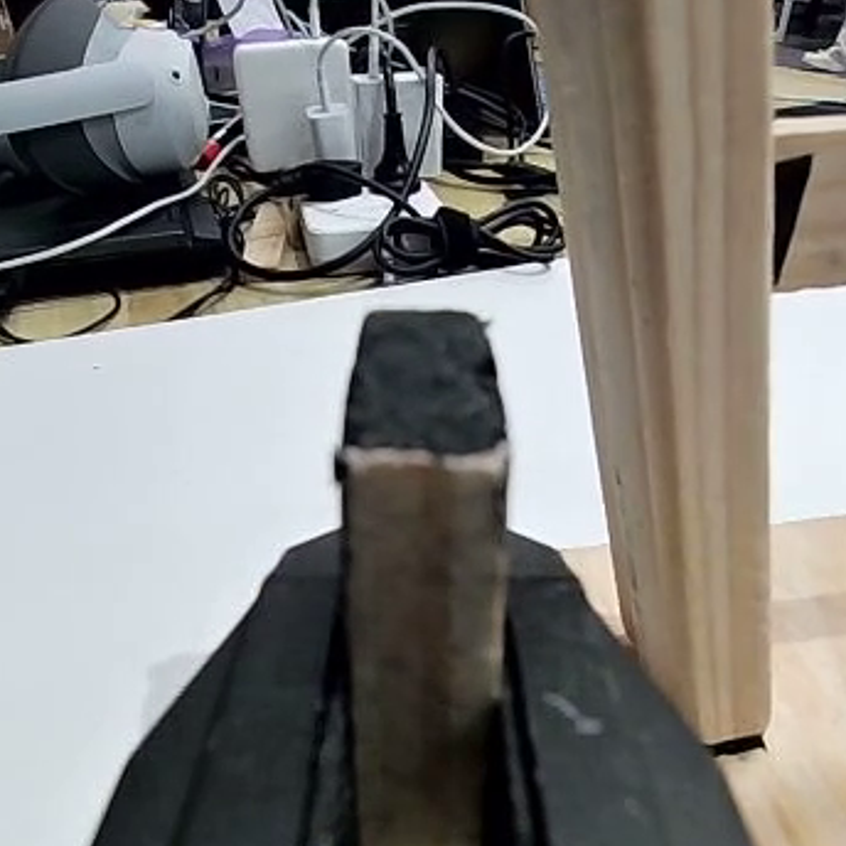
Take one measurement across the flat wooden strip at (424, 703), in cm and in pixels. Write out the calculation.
Physical size ≈ 1.2 cm
Opposite edges: (350, 703), (495, 703)
Size in pixels = 495 − 350 = 145 px
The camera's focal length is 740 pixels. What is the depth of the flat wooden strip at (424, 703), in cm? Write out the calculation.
Depth = focal length × physical size ÷ size in pixels = 740 × 1.2 ÷ 145 = 6.1 cm
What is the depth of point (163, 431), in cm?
30.6
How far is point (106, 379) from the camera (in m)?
0.340
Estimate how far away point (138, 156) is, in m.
0.481
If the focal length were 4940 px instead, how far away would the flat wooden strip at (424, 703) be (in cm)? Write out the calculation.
Depth = focal length × physical size ÷ size in pixels = 4940 × 1.2 ÷ 145 = 40.9 cm
